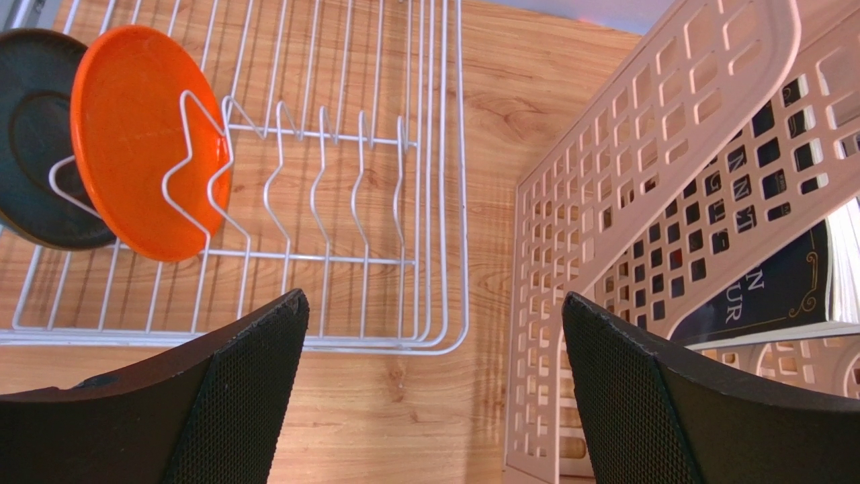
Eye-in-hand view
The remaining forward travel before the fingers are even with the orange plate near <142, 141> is 14 cm.
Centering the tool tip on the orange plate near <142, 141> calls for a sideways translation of 19 cm left.
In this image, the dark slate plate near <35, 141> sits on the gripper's left.
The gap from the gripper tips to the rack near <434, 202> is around 27 cm.
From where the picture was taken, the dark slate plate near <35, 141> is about 27 cm away.
